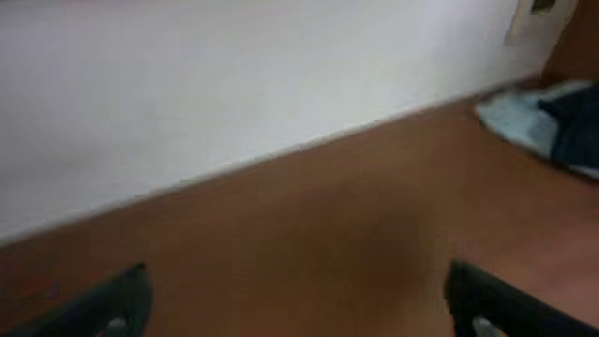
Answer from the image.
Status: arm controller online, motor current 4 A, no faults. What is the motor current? 4 A
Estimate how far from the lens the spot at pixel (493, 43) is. 767 mm
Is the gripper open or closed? The gripper is open.
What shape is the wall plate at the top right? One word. Rectangular
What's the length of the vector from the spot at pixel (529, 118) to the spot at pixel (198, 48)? 746 mm
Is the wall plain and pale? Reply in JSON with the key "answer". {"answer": "yes"}
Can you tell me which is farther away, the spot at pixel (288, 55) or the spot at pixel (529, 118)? the spot at pixel (529, 118)
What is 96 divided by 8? It's 12
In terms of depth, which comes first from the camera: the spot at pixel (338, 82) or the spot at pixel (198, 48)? the spot at pixel (198, 48)
